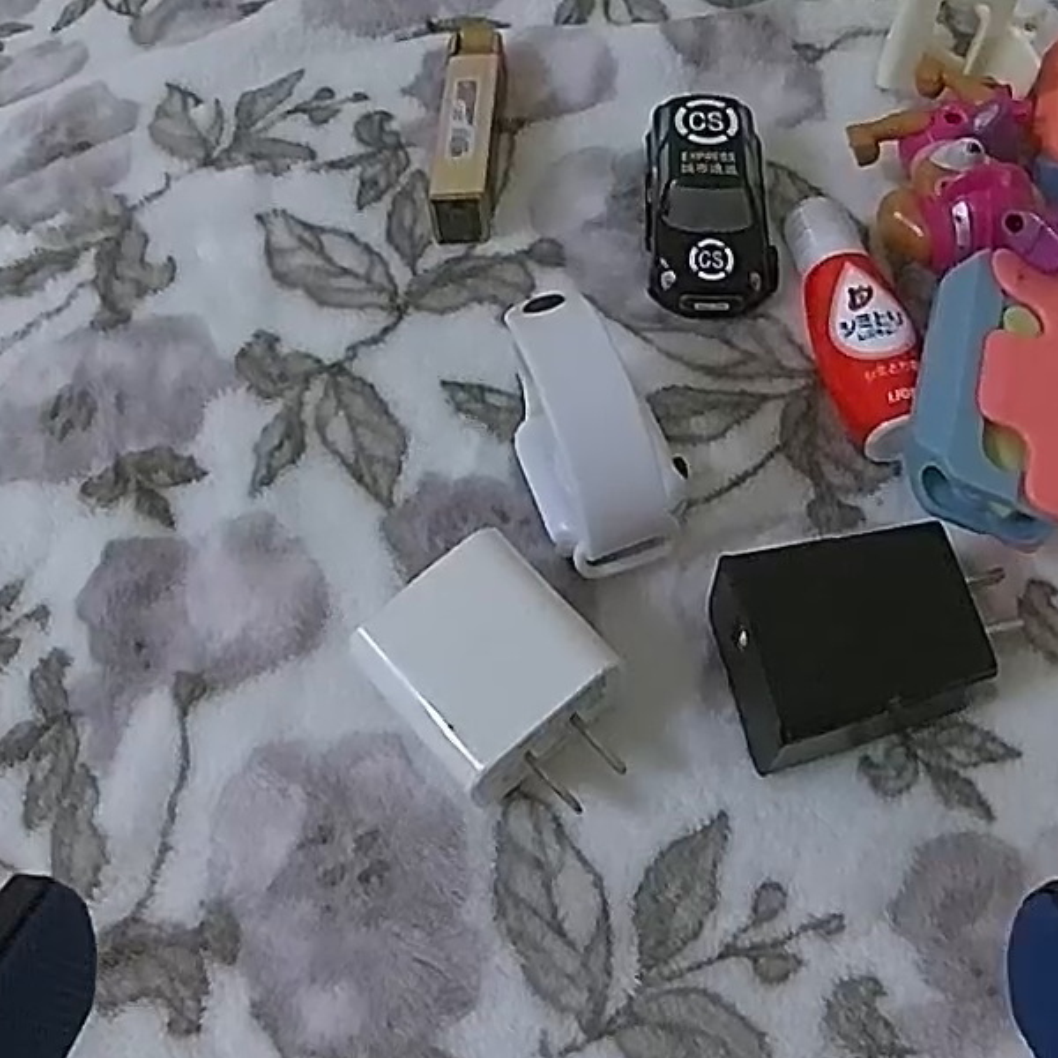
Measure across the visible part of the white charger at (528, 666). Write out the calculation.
Physical size ≈ 4.0 cm
Edge pixels: (434, 750), (582, 620)
Size in the image = √((582 − 434)² + (750 − 620)²) = 197 px
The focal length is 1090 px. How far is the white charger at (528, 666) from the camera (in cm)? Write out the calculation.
Depth = focal length × physical size / size in the image = 1090 × 4.0 / 197 = 22.1 cm
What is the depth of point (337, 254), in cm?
30.4
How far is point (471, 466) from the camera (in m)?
0.270
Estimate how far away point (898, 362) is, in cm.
25.1
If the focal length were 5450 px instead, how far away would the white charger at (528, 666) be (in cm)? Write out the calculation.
Depth = focal length × physical size / size in the image = 5450 × 4.0 / 197 = 110.7 cm
